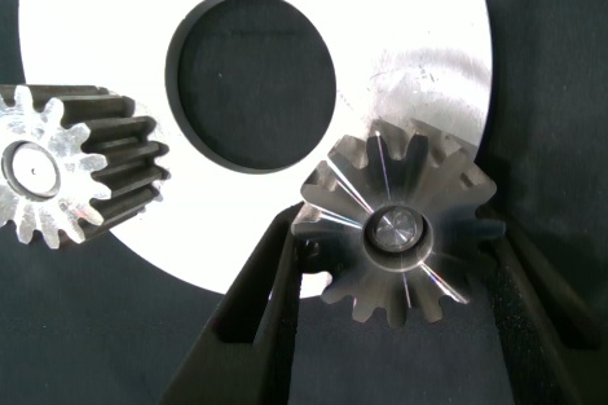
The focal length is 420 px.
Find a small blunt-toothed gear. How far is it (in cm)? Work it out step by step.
Position in the image: (62, 167)
Edge pixels: (58, 87), (58, 247)
Span in pixels = 247 - 87 = 160 px
True span ≈ 4.1 cm
Distance from the camera = focal length × true span / span in pixels = 420 × 4.1 / 160 = 10.8 cm
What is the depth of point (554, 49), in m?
0.120
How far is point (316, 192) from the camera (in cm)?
9.6
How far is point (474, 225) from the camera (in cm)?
9.7
